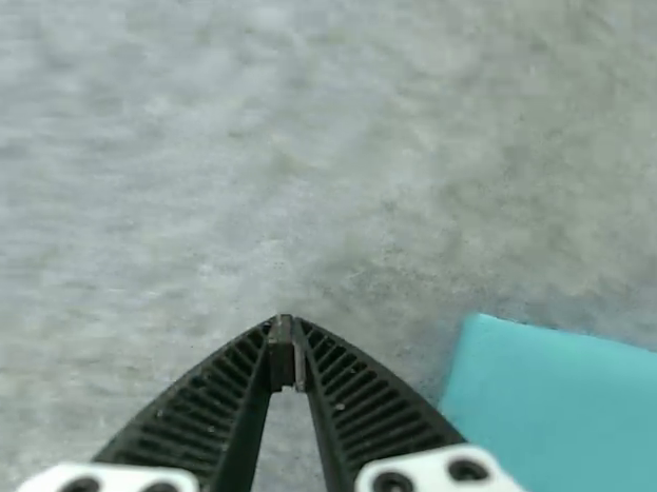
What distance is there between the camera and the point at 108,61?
117 mm

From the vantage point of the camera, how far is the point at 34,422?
0.430 ft

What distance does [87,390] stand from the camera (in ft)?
0.428

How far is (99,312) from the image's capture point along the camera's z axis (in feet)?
0.417

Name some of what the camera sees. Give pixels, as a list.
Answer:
- teal shirt [560,405]

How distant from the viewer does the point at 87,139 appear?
119 mm

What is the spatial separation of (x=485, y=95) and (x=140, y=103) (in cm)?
8.8

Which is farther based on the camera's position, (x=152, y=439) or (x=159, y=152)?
(x=159, y=152)

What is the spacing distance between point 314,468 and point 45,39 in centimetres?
13.4

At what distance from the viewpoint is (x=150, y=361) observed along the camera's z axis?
131 mm

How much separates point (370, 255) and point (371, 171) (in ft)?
0.074

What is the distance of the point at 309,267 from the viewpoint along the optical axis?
0.130m

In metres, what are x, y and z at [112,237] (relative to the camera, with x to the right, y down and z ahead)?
(-0.056, -0.002, 0.124)

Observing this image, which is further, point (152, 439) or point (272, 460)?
point (272, 460)

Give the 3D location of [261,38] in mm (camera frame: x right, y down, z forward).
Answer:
(-17, -51, 119)

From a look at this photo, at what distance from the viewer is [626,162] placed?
13.4cm
